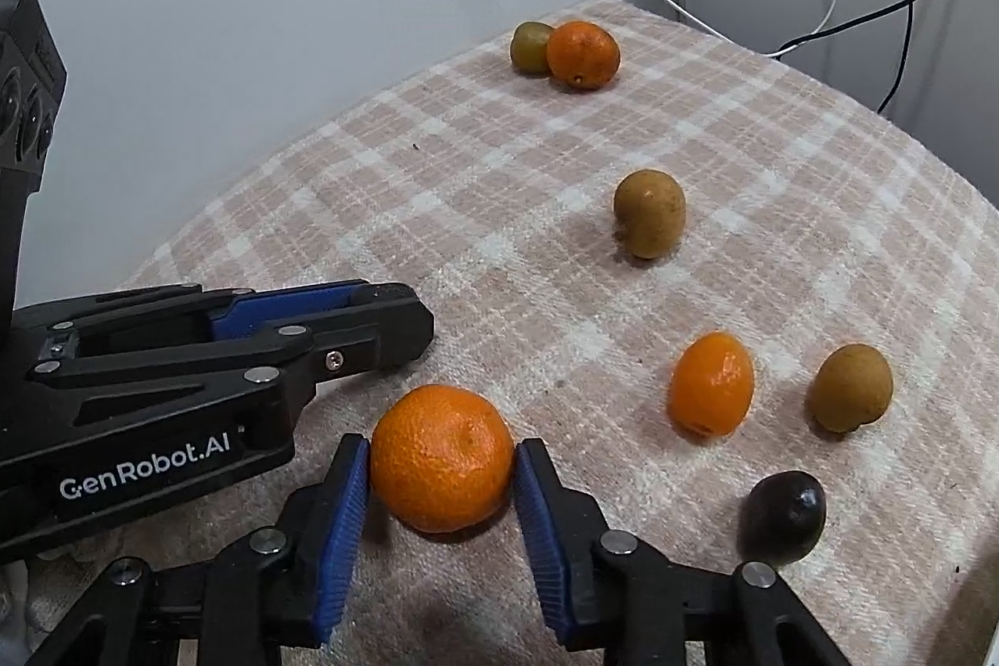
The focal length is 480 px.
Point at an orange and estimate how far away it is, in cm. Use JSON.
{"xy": [442, 490], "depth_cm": 10.7}
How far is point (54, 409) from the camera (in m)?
0.065
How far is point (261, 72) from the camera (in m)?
0.226
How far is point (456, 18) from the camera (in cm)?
26.9
